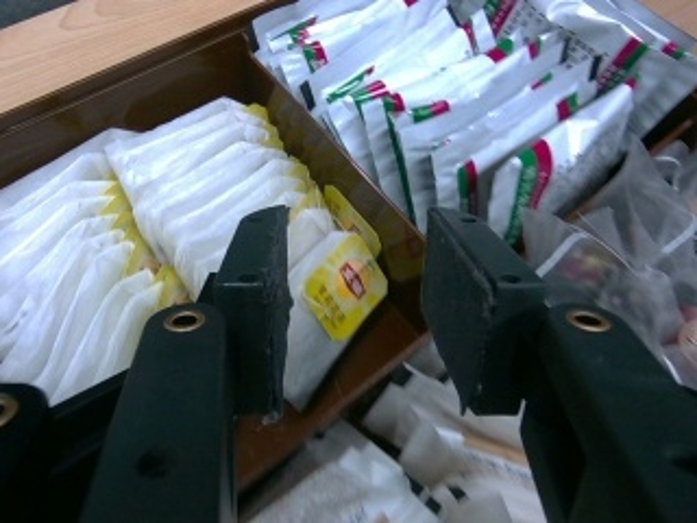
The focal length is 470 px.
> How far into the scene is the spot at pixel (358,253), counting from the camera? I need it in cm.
16.9 cm
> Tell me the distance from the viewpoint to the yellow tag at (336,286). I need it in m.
0.163 m
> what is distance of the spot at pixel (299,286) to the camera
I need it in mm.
157 mm
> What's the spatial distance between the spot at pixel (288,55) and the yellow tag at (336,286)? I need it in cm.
8.5 cm
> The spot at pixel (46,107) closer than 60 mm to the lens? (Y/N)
N
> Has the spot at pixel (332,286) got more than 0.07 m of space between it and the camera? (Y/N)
Y
